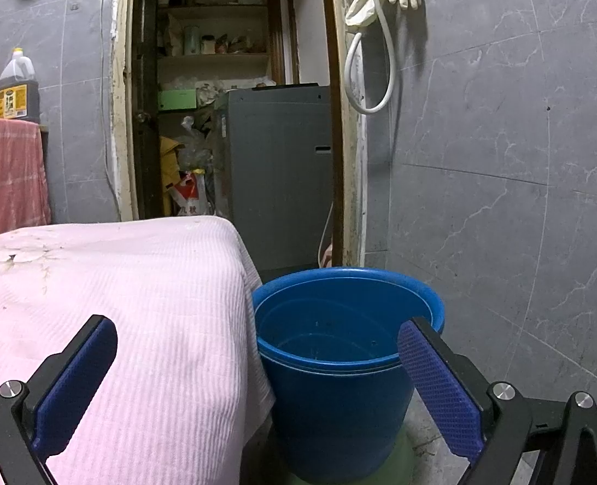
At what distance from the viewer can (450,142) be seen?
2.504 feet

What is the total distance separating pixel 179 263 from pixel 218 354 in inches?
4.81

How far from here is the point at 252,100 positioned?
48.16 inches

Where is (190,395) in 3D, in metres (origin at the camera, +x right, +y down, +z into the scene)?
(-0.069, 0.104, 0.201)

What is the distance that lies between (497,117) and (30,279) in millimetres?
834

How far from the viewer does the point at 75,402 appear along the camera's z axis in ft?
0.227

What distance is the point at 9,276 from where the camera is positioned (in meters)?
0.253

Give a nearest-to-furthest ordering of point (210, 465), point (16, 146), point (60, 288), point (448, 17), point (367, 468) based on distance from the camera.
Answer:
point (210, 465) → point (60, 288) → point (367, 468) → point (16, 146) → point (448, 17)

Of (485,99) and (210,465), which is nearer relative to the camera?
(210,465)

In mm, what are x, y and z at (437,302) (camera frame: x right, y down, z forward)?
(184, 80, 413)

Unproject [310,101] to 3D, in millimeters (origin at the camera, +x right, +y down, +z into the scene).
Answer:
(60, -584, 1315)

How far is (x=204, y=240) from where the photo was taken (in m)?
0.407

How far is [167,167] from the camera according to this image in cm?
170.4

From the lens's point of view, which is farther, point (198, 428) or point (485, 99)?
point (485, 99)

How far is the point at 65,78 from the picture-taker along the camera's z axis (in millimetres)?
699

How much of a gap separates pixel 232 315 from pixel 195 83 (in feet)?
6.766

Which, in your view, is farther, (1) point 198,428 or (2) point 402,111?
(2) point 402,111

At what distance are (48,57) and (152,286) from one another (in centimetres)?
89.6

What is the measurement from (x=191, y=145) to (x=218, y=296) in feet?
5.559

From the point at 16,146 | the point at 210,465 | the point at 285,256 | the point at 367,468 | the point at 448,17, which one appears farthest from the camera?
the point at 285,256

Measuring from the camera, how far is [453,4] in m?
0.604

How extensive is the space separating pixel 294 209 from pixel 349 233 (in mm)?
359

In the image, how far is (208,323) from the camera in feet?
0.877
